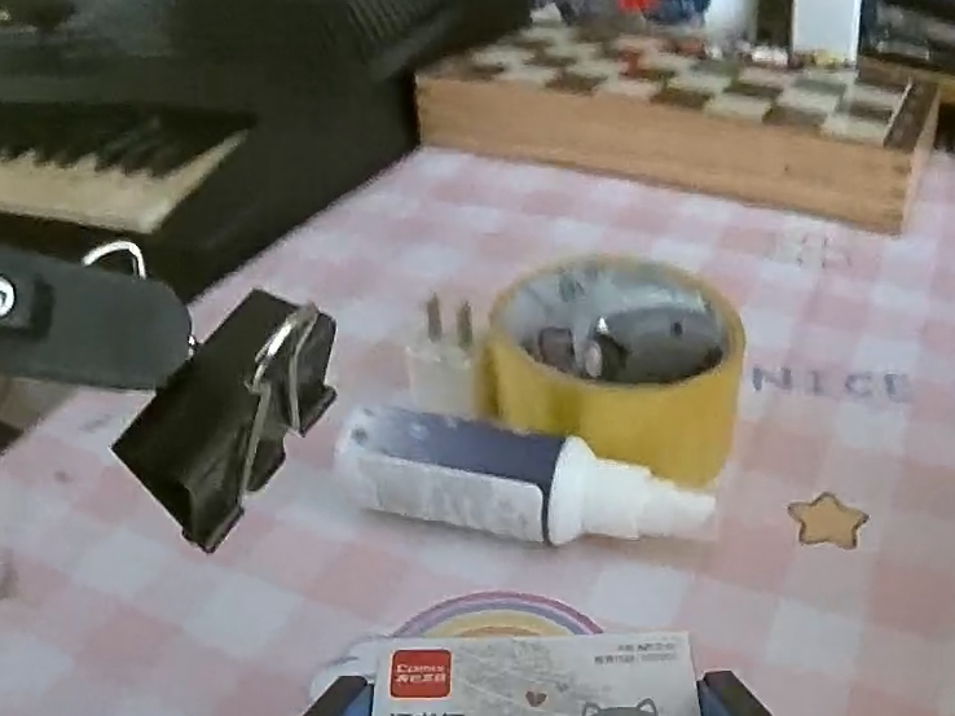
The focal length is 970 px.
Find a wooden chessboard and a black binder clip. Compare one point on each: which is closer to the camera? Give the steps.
Wooden chessboard: at (664, 113), depth ≈ 47.6 cm
Black binder clip: at (229, 427), depth ≈ 15.8 cm
Comparison: 15.8 < 47.6
Answer: black binder clip
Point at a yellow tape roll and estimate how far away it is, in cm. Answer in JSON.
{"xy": [615, 372], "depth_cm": 29.2}
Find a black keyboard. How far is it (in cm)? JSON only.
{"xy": [120, 113], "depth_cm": 59.8}
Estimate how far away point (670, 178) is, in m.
0.493
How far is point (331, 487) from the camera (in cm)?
32.2
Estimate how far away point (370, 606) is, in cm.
28.1
